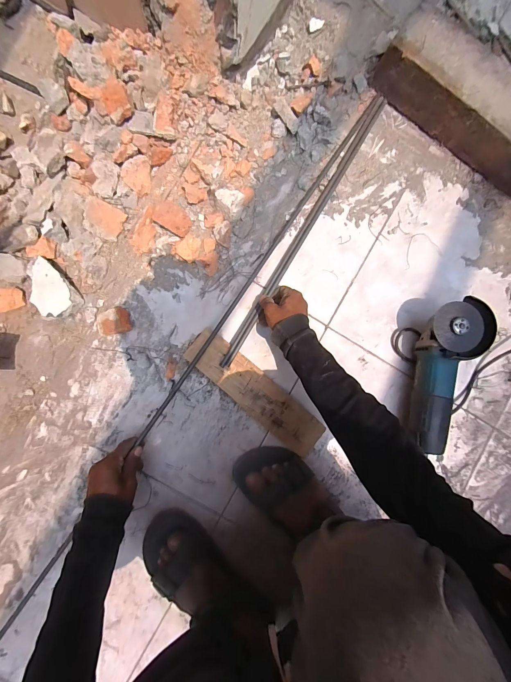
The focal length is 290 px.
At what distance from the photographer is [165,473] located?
0.52 meters

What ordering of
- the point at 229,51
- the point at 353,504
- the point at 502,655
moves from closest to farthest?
the point at 502,655 → the point at 229,51 → the point at 353,504

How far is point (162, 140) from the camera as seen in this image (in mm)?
521

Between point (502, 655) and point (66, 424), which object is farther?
point (66, 424)

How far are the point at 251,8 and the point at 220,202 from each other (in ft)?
0.88

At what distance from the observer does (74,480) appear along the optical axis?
0.50 metres

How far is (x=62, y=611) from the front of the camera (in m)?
0.33

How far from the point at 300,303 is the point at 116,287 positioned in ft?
1.08

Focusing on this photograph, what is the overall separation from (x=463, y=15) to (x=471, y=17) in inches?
0.71

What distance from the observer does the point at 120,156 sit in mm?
514

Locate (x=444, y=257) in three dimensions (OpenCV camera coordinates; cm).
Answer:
(37.8, -16.8, 58.2)

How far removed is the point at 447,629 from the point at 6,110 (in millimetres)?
903

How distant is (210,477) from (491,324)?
21.62 inches

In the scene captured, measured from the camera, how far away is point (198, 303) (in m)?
0.54

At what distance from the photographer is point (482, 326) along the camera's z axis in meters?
0.48

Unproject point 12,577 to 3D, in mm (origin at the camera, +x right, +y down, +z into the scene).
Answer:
(-409, 397, 487)

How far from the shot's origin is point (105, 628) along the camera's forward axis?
1.613ft

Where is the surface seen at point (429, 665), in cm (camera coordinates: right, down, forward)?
(8.1, 15.0, 13.4)

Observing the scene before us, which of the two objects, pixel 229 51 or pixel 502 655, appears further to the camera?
pixel 229 51

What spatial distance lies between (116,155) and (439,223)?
2.048ft

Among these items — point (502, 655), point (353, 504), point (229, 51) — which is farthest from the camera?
point (353, 504)

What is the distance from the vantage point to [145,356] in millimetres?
512
